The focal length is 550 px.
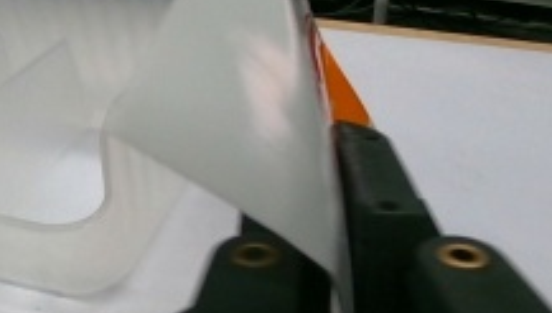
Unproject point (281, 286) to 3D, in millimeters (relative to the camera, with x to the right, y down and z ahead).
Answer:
(1, 16, 68)

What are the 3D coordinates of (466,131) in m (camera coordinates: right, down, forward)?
(0.118, -0.016, 0.342)

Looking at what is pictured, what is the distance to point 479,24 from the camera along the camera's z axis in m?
1.953

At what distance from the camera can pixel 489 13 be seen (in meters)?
1.957

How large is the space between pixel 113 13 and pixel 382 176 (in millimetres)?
256

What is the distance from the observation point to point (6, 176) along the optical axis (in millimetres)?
285

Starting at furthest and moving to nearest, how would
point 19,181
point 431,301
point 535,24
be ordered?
point 535,24 → point 19,181 → point 431,301

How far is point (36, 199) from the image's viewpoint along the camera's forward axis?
11.74 inches

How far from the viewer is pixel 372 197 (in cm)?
8.3

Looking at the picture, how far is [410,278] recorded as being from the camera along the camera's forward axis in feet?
0.238

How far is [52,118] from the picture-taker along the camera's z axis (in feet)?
1.029

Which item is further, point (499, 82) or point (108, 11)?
point (499, 82)

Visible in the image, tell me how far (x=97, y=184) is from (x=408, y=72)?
229mm

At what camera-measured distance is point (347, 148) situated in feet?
0.333

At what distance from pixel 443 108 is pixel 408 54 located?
74 millimetres

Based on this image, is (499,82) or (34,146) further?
(499,82)

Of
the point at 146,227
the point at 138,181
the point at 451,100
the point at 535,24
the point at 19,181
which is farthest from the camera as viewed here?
the point at 535,24

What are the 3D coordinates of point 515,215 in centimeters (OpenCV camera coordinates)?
(12.3, 3.0, 28.2)

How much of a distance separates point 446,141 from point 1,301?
25.3 centimetres

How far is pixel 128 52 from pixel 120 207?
124 millimetres

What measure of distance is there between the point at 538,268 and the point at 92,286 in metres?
0.201

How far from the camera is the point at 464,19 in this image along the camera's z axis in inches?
77.89

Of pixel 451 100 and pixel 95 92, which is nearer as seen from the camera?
pixel 95 92
